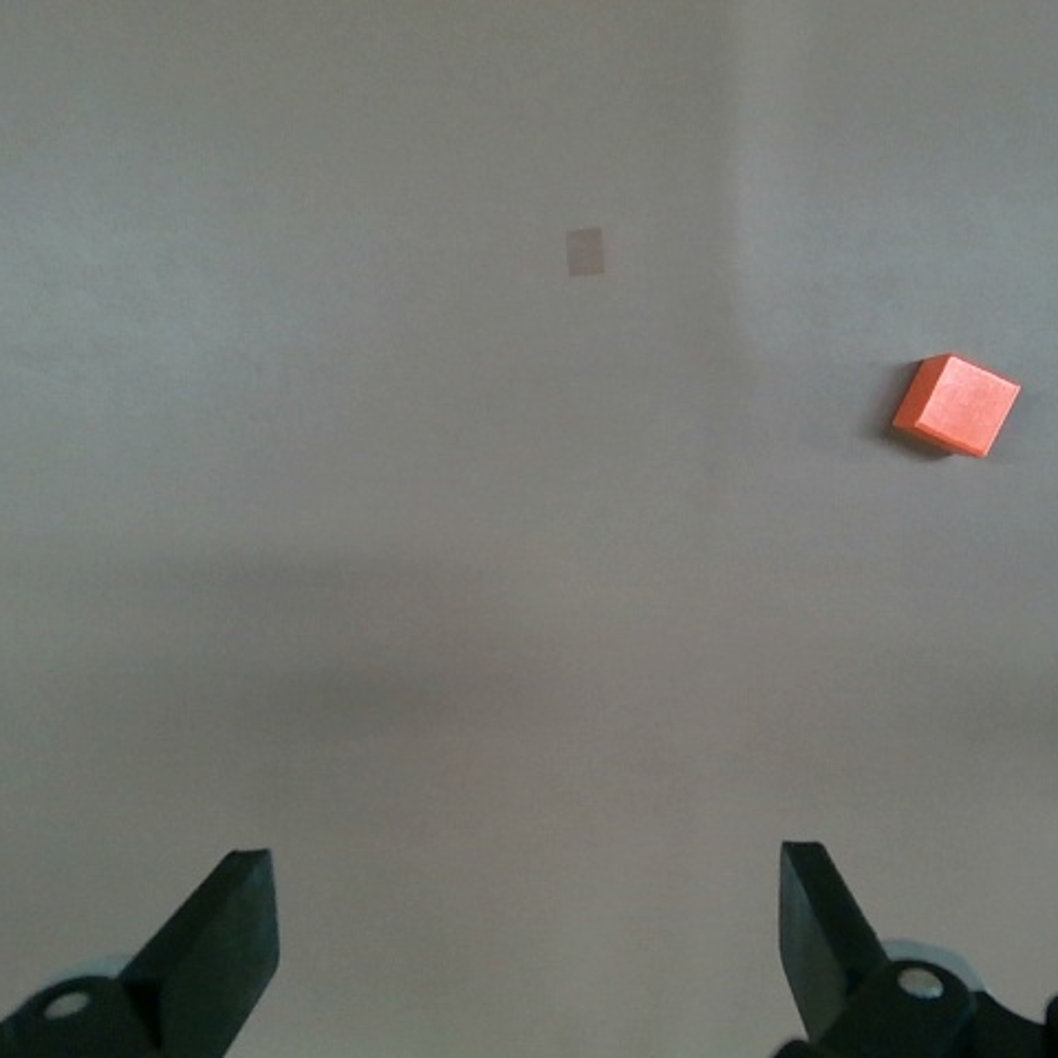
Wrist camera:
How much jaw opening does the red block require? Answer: approximately 6.0 centimeters
